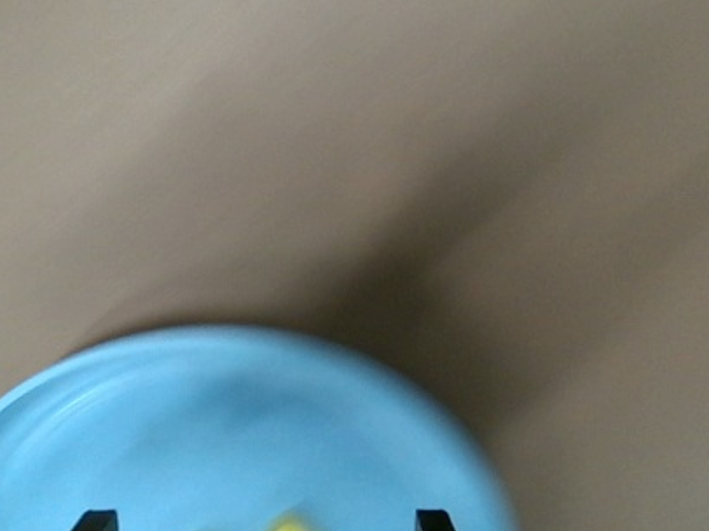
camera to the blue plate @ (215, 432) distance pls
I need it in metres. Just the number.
0.216
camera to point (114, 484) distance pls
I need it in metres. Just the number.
0.218
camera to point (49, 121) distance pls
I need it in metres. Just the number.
0.195
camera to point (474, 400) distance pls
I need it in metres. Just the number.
0.228
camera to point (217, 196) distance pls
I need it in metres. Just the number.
0.204
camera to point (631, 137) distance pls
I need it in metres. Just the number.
0.213
